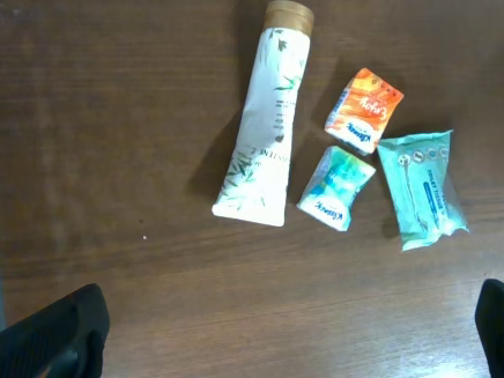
Does hugging the left side of the frame give less or more clearance from the packet at (413, 154) than hugging the right side? more
To move the packet at (413, 154) toward the frame edge it is already nearest, should the wrist yaw left or right? left
